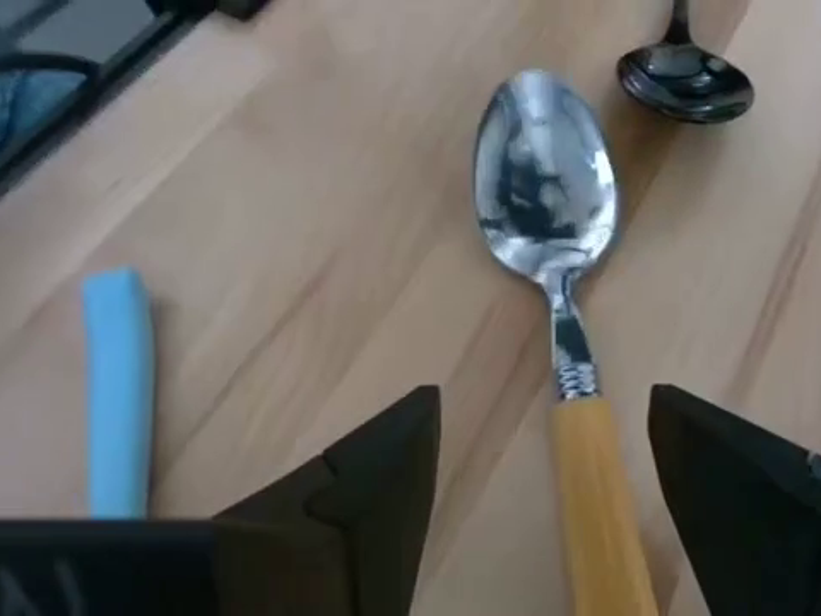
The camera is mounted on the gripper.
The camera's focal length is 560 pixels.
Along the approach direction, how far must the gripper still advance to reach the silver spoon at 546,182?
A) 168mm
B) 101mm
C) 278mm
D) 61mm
D) 61mm
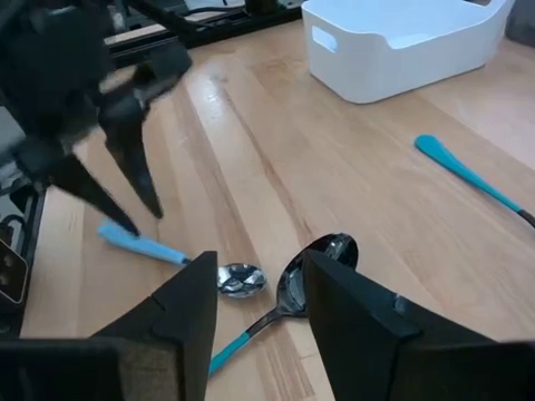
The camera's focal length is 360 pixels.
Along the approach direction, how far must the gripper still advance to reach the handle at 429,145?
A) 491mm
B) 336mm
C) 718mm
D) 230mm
D) 230mm
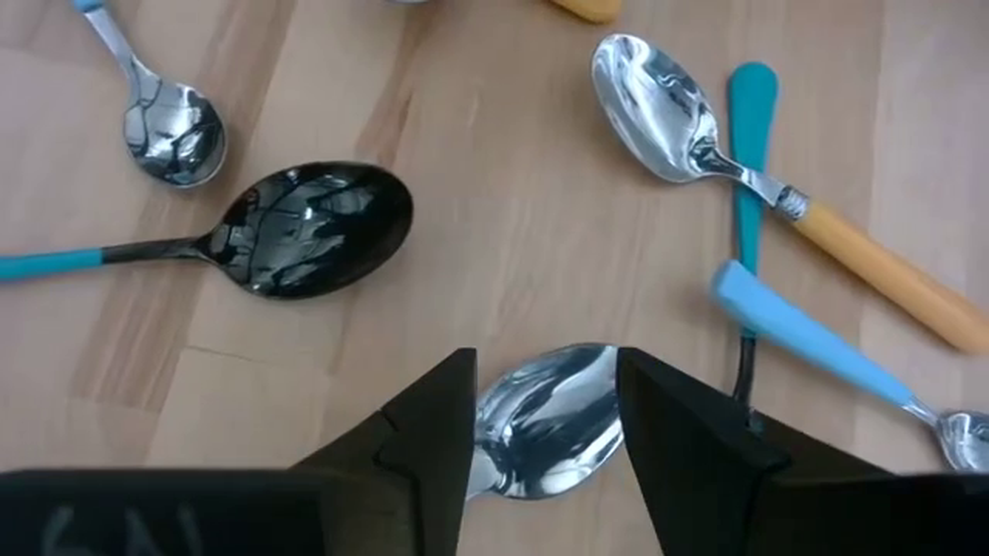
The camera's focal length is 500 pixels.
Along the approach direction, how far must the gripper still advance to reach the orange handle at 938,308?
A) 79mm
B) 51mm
A) 79mm
